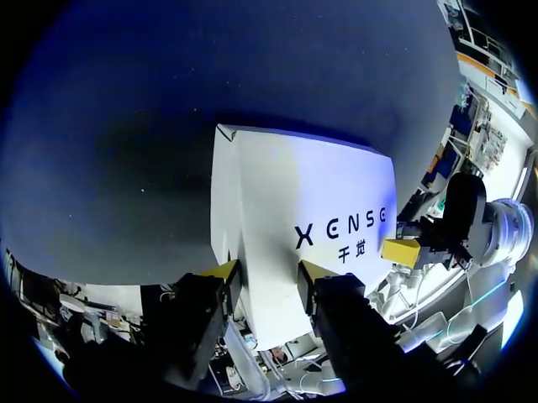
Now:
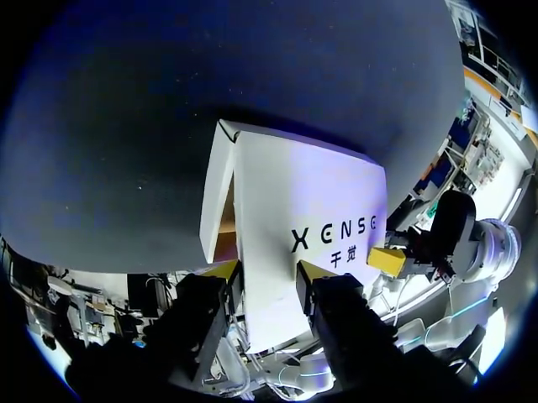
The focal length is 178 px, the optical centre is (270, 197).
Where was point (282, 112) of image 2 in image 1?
[281, 110]
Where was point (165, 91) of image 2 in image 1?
[163, 98]
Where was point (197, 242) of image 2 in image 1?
[209, 251]
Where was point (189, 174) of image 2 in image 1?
[194, 179]
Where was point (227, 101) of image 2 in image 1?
[225, 102]
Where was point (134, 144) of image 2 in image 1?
[137, 152]
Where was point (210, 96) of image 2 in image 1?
[208, 99]
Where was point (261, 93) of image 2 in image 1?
[258, 92]
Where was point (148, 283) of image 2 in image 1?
[162, 298]
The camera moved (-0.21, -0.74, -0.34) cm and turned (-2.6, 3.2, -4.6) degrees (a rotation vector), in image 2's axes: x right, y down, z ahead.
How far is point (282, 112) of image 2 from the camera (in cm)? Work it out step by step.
Same point in image 1: (281, 110)
Lens distortion: too large to triangulate
Depth by eye ≈ 13.6 cm
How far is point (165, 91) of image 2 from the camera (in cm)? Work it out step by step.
Same point in image 1: (163, 98)
Lens distortion: too large to triangulate
Depth by eye ≈ 8.7 cm
